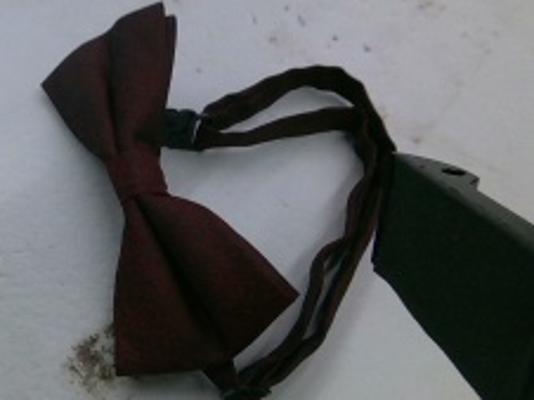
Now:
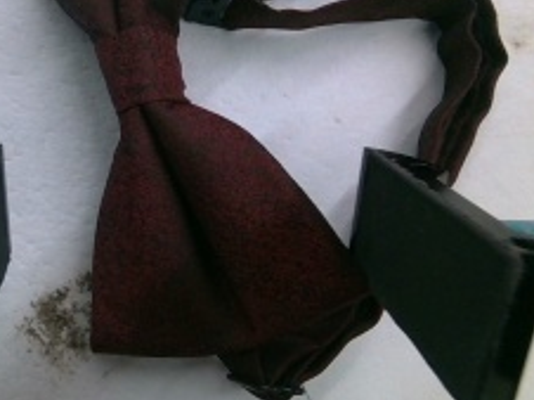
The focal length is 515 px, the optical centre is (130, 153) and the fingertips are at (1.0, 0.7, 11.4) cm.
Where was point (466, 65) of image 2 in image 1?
[369, 155]
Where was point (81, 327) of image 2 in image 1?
[109, 364]
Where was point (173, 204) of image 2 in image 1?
[161, 257]
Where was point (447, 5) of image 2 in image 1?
[350, 118]
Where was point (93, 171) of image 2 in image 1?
[111, 252]
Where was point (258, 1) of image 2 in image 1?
[213, 129]
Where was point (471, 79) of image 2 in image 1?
[372, 164]
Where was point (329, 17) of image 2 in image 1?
[265, 135]
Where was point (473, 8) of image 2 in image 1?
[365, 117]
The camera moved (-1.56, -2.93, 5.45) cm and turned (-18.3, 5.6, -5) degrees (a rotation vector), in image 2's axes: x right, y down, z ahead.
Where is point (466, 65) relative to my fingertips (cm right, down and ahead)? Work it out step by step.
Same point in image 1: (369, 155)
Lens distortion: small
Corrected for the turn = (369, 155) rotated by (18.3, -5.6, 5) degrees = (325, 8)
Shift in x = 325 − 466 = -141 px
Pixels from centre = 325 − 130 = 195 px
Depth = (focal length × move right − pixels from centre × move ahead) / shift = (515 × (-1.56) − 195 × 5.45) / (-141) = (-803.4 − 1062.75) / (-141) = -1866.15 / (-141) = 13.2 cm
Right of the camera = (x − centre x) × depth / focal length = (466 − 130) × 13.2 / 515 = 8.6 cm
Down from the camera = (y − centre y) × depth / focal length = (65 − 153) × 13.2 / 515 = -2.3 cm
From the fingertips = (right, down, depth) − fingertips = (8.6, -2.3, 13.2) − (1.0, 0.7, 11.4) = (7.6, -3.0, 1.8) cm
Between the fingers? no
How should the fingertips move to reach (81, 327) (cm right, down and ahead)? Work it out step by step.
Same point in image 1: (109, 364)
Lens distortion: small
Corrected for the turn = (109, 364) rotated by (18.3, -5.6, 5) degrees = (51, 185)
Shift in y = 185 − 327 = -142 px
Pixels from centre = 185 − 153 = 32 px
Depth = (focal length × move down − pixels from centre × move ahead) / shift = (515 × (-2.93) − 32 × 5.45) / (-142) = (-1508.95 − 174.4) / (-142) = -1683.35 / (-142) = 11.9 cm
Right of the camera = (x − centre x) × depth / focal length = (81 − 130) × 11.9 / 515 = -1.1 cm
Down from the camera = (y − centre y) × depth / focal length = (327 − 153) × 11.9 / 515 = 4.0 cm
From the fingertips = (right, down, depth) − fingertips = (-1.1, 4.0, 11.9) − (1.0, 0.7, 11.4) = (-2.1, 3.3, 0.5) cm
Between the fingers? no
